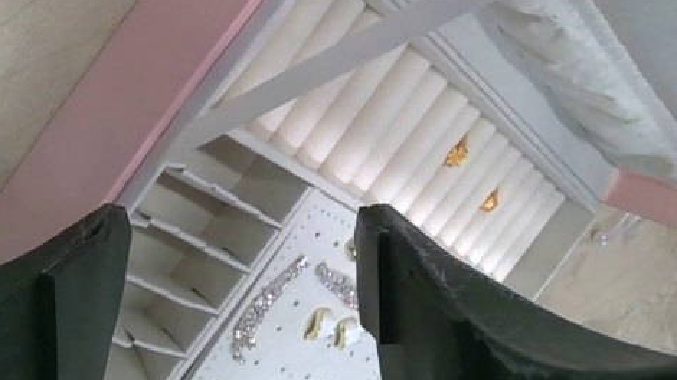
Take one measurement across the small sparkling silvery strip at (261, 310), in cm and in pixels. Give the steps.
Real span ~ 4.3 cm
Endpoints: (231, 356), (294, 261)
Span in pixels = sqrt((294 - 231)**2 + (356 - 261)**2) = 114 px
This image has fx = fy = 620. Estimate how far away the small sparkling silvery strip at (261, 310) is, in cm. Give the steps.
Distance = focal length * real span / span in pixels = 620 * 4.3 / 114 = 23.4 cm
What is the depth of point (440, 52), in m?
0.220
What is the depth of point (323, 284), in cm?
24.6
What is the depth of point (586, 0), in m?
0.175
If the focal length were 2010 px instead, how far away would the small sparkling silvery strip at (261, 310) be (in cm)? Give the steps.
Distance = focal length * real span / span in pixels = 2010 * 4.3 / 114 = 75.8 cm
